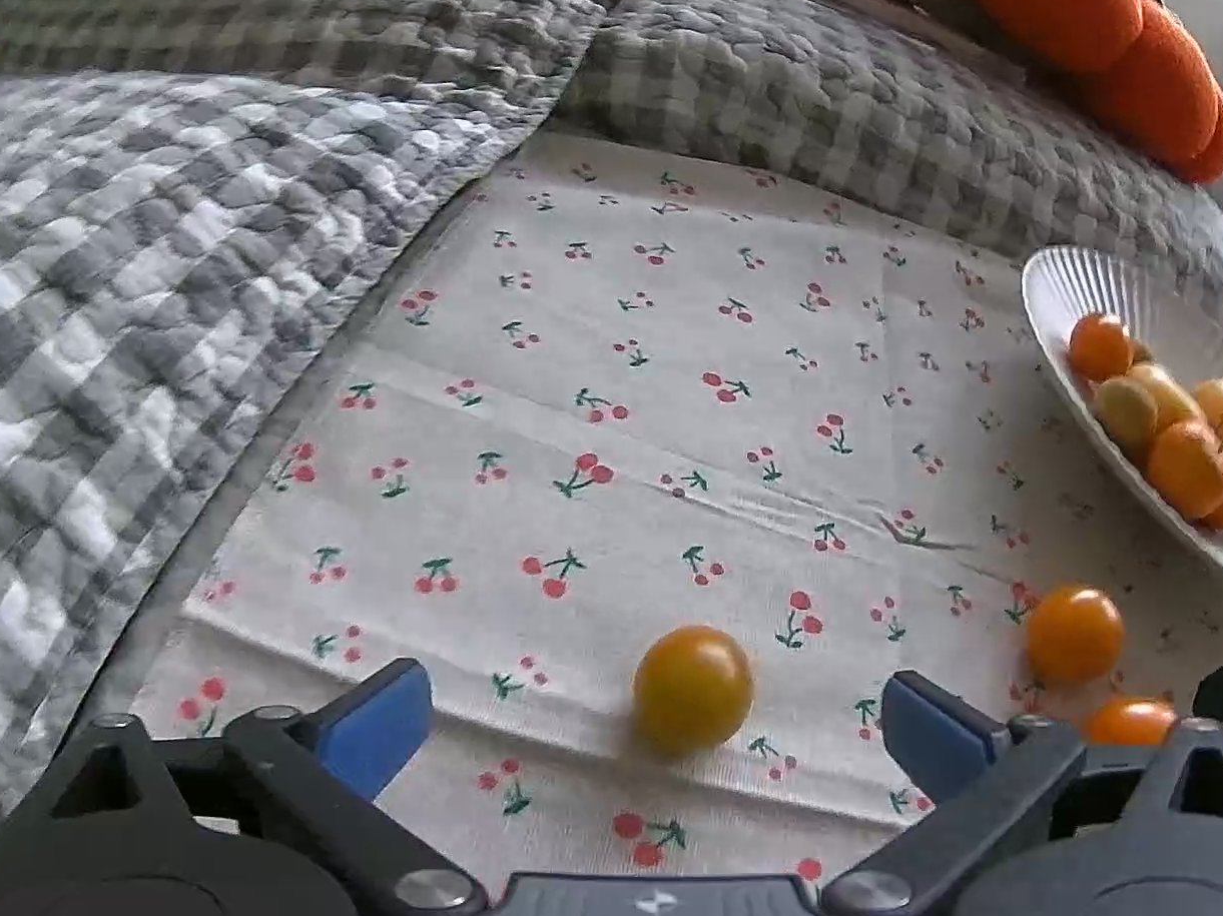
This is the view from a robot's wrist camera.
Input: Pulling the white fluted paper plate at 1058,278 to centre it in the picture: is the trailing edge its right or left side?
Output: Right
Input: Is the pixel column number of the white fluted paper plate at 1058,278 higher than that of the image's centre column?
Output: Yes
